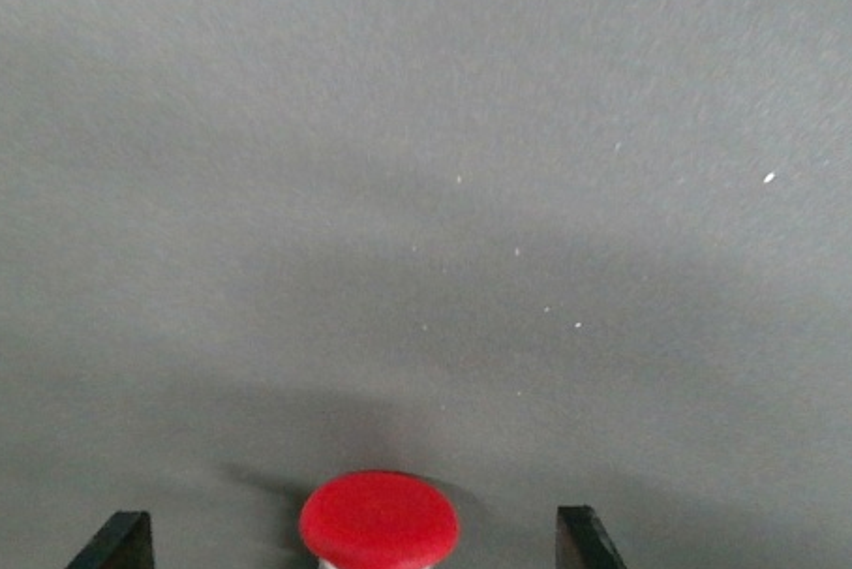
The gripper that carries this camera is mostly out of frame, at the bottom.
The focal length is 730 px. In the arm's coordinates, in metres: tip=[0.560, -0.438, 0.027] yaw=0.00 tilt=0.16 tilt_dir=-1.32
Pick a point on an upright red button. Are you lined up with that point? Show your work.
Upright red button: at (378, 522)
Going straight down, the gripper lands at: (358, 544)
Error right in the image ≈ 0.005 m
Error up in the image ≈ 0.001 m
Image right, in the arm's axes = (cos(yaw), sin(yaw)) = (cos(0.00), sin(0.00)) = (1.000, 0.000)
Image up, in the arm's axes = (-sin(yaw), cos(yaw)) = (0.000, 1.000)
Move = error right · image right + error up · image up = 0.005 · (1.000, 0.000) + 0.001 · (0.000, 1.000) = (0.005, 0.001) m
New position = tip + move = (0.560, -0.438) + (0.005, 0.001) = (0.565, -0.437) m
Distance to move = √(0.005² + 0.001²) = 0.005 m
Lined up (within 0.02 m)? 0.005 < 0.02, so yes
